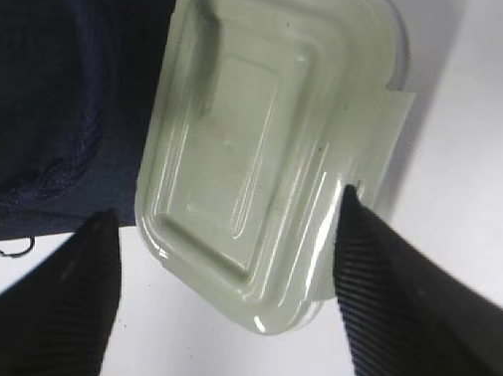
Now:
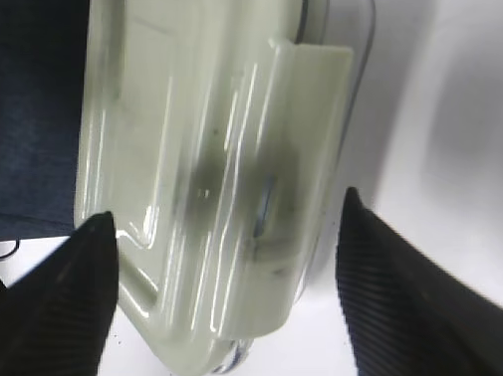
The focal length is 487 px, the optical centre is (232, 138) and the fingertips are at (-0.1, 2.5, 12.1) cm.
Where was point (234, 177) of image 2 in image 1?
[336, 183]
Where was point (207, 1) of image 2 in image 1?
[321, 54]
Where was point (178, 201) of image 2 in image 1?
[276, 200]
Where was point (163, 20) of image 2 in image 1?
[267, 60]
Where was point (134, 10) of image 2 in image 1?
[232, 48]
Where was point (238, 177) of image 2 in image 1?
[341, 183]
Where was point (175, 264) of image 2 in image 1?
[270, 248]
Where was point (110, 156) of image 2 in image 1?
[190, 162]
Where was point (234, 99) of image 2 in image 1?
[338, 126]
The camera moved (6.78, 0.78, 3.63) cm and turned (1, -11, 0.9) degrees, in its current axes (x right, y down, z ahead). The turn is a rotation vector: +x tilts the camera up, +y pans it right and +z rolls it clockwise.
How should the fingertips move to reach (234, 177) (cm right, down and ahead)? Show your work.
Same point in image 1: (336, 183)
Lens distortion: small
Without the rotation = (336, 183) rotated by (-1, 11, -0.9) degrees = (440, 192)
Disparity in x = 440 - 234 = 206 px
Pixels from centre = 440 - 232 = 208 px
Depth = (focal length * move right - pixels from centre * move ahead) / disparity = (487 * 6.78 - 208 * 3.63) / 206 = (3301.86 - 755.04) / 206 = 2546.82 / 206 = 12.4 cm
Right of the camera = (x - centre x) * depth / focal length = (234 - 232) * 12.4 / 487 = 0.1 cm
Down from the camera = (y - centre y) * depth / focal length = (177 - 138) * 12.4 / 487 = 1.0 cm
Offset = (right, down, depth) - fingertips = (0.1, 1.0, 12.4) - (-0.1, 2.5, 12.1) = (0.2, -1.5, 0.3) cm
Between the fingers? maybe
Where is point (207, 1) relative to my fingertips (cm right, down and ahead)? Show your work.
Same point in image 1: (321, 54)
Lens distortion: small
Without the rotation = (321, 54) rotated by (-1, 11, -0.9) degrees = (421, 56)
Disparity in x = 421 - 207 = 214 px
Pixels from centre = 421 - 232 = 189 px
Depth = (focal length * move right - pixels from centre * move ahead) / disparity = (487 * 6.78 - 189 * 3.63) / 214 = (3301.86 - 686.07) / 214 = 2615.79 / 214 = 12.2 cm
Right of the camera = (x - centre x) * depth / focal length = (207 - 232) * 12.2 / 487 = -0.6 cm
Down from the camera = (y - centre y) * depth / focal length = (1 - 138) * 12.2 / 487 = -3.4 cm
Offset = (right, down, depth) - fingertips = (-0.6, -3.4, 12.2) - (-0.1, 2.5, 12.1) = (-0.5, -5.9, 0.1) cm
Between the fingers? no
